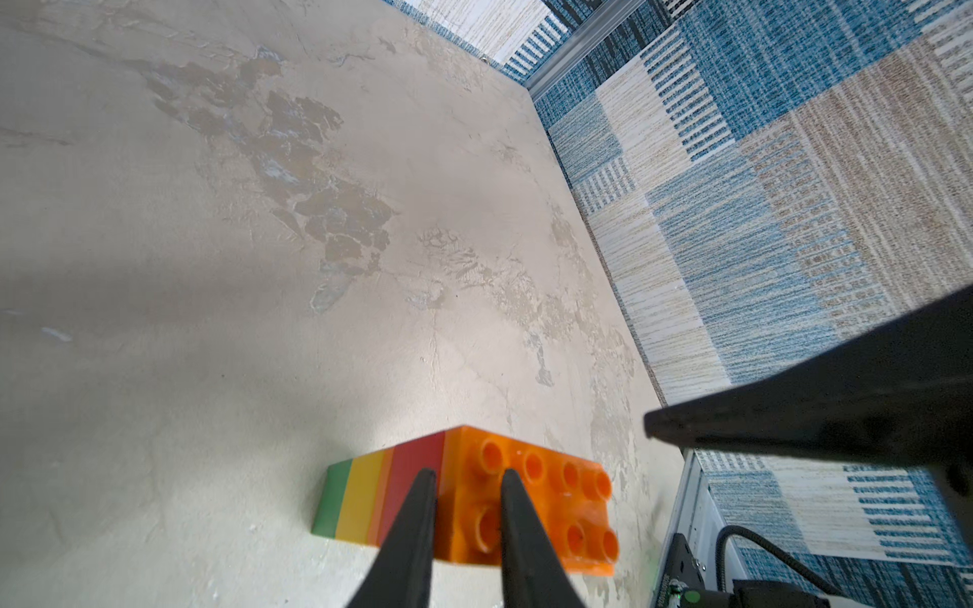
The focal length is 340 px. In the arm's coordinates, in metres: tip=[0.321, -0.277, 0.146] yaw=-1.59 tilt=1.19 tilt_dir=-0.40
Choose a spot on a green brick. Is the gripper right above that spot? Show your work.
Green brick: pixel (329, 509)
Spot straight below the gripper: (471, 487)
Error right in the image ≈ 0.009 m (as if seen from straight overhead; perspective puts the point's pixel left of the landing spot)
Error up in the image ≈ -0.002 m
Image right, in the arm's axes = (cos(yaw), sin(yaw)) = (cos(-1.59), sin(-1.59)) = (-0.019, -1.000)
Image up, in the arm's axes = (-sin(yaw), cos(yaw)) = (1.000, -0.019)
Move = error right * image right + error up * image up = 0.009 * (-0.019, -1.000) + (-0.002) * (1.000, -0.019) = (-0.002, -0.009) m
Target = tip + move = (0.321, -0.277) + (-0.002, -0.009) = (0.319, -0.286) m
Distance to move = sqrt((-0.002)^2 + (-0.009)^2) = 0.009 m
Lined up (within 0.02 m)? 0.009 < 0.02, so yes
